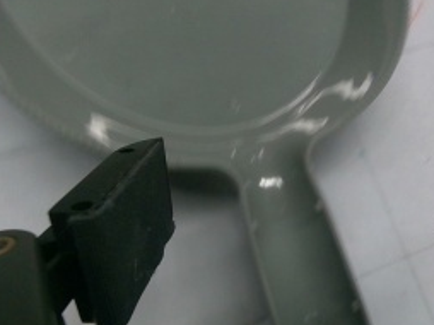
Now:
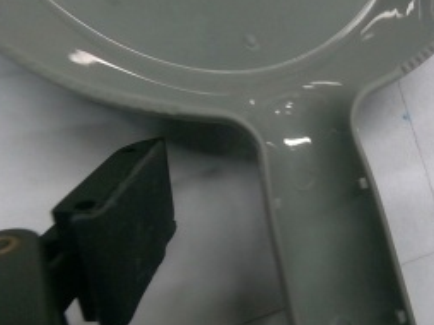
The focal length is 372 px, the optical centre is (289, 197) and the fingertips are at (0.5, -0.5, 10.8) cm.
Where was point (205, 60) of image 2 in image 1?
[196, 122]
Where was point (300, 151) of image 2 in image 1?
[273, 186]
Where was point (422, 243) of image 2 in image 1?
[384, 255]
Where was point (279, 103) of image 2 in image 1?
[255, 150]
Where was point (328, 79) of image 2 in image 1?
[294, 128]
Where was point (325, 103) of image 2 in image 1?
[292, 147]
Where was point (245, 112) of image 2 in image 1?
[229, 159]
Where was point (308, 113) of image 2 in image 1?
[277, 156]
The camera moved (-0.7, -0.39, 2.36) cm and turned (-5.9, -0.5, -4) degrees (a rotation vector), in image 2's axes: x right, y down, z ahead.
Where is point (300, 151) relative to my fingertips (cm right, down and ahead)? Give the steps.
Match in image 1: (273, 186)
Lens distortion: small
Corrected for the turn = (273, 186) rotated by (5.9, 0.5, 4) degrees = (278, 146)
Parallax in x = 278 - 300 = -22 px
Pixels from centre = 278 - 289 = -11 px
Depth = (focal length * move right - pixels from centre * move ahead) / parallax = (372 * (-0.7) - (-11) * 2.36) / (-22) = (-260.4 - (-25.96)) / (-22) = -234.44 / (-22) = 10.7 cm
Right of the camera = (x - centre x) * depth / focal length = (300 - 289) * 10.7 / 372 = 0.3 cm
Down from the camera = (y - centre y) * depth / focal length = (151 - 197) * 10.7 / 372 = -1.3 cm
Offset = (right, down, depth) - fingertips = (0.3, -1.3, 10.7) - (0.5, -0.5, 10.8) = (-0.2, -0.8, -0.1) cm
Between the fingers? yes
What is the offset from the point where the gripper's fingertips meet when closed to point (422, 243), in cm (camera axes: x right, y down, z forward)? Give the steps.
Match in image 1: (384, 255)
Lens distortion: small
Corrected for the turn = (384, 255) rotated by (5.9, 0.5, 4) degrees = (383, 223)
Parallax in x = 383 - 422 = -39 px
Pixels from centre = 383 - 289 = 94 px
Depth = (focal length * move right - pixels from centre * move ahead) / parallax = (372 * (-0.7) - 94 * 2.36) / (-39) = (-260.4 - 221.84) / (-39) = -482.24 / (-39) = 12.4 cm
Right of the camera = (x - centre x) * depth / focal length = (422 - 289) * 12.4 / 372 = 4.4 cm
Down from the camera = (y - centre y) * depth / focal length = (243 - 197) * 12.4 / 372 = 1.5 cm
Offset = (right, down, depth) - fingertips = (4.4, 1.5, 12.4) - (0.5, -0.5, 10.8) = (3.9, 2.0, 1.6) cm
Between the fingers? no
